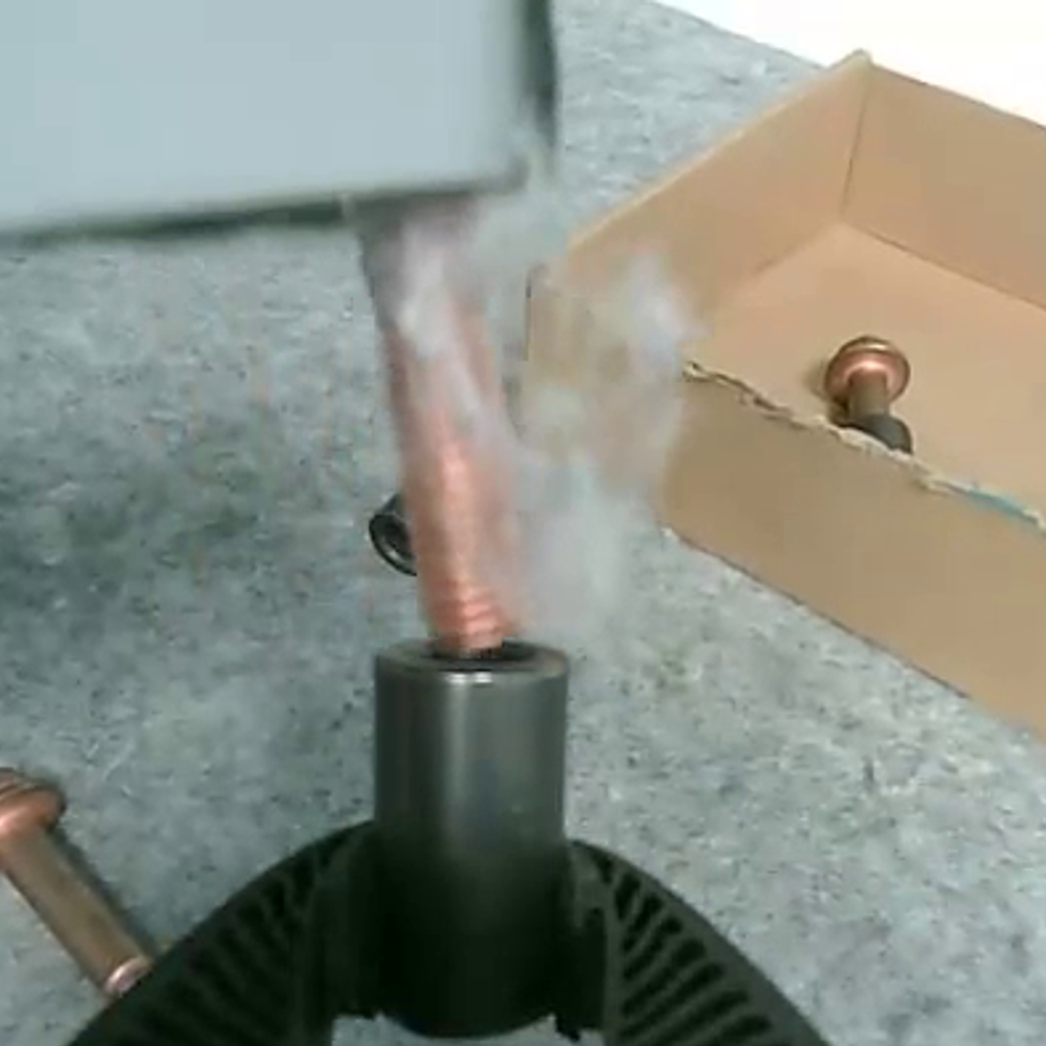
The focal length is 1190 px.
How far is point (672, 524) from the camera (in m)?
0.276
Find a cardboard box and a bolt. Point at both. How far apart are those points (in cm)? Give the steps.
Cardboard box: pixel (888, 205), depth ≈ 35.8 cm
Bolt: pixel (864, 378), depth ≈ 29.6 cm
Gap across the image ≈ 6.9 cm
Depth gap = 35.8 − 29.6 = 6.2 cm
Distance = √(gap across the image² + depth gap²) = √(6.9² + 6.2²) = 9.3 cm
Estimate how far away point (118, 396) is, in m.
0.300
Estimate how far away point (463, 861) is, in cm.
11.1
